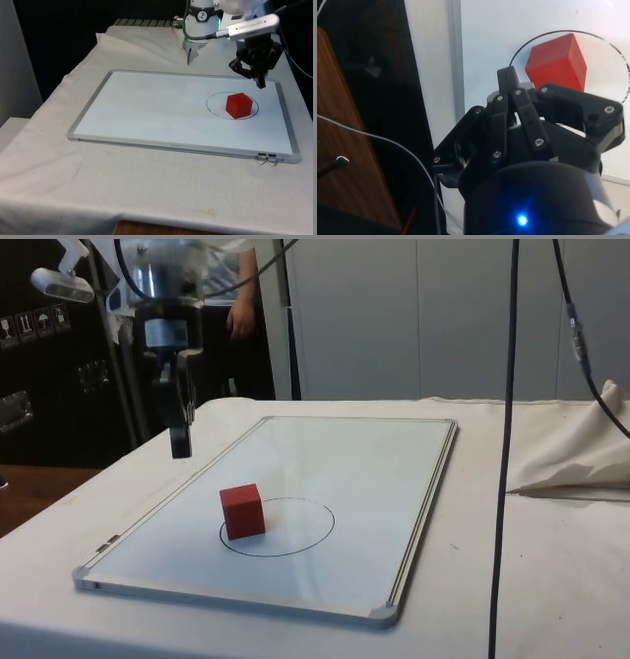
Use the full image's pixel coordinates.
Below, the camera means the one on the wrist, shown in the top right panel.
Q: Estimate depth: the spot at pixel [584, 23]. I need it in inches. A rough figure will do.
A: About 13 in from the camera.
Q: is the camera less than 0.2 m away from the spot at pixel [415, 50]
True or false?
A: False.
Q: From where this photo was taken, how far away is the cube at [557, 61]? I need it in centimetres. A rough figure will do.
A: The camera is 29 cm from the cube at [557, 61].
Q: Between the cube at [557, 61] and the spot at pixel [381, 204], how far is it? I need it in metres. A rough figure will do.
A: roughly 0.86 m
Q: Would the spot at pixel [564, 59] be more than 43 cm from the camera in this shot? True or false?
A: False.
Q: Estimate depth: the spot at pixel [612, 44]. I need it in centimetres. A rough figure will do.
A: About 33 cm.
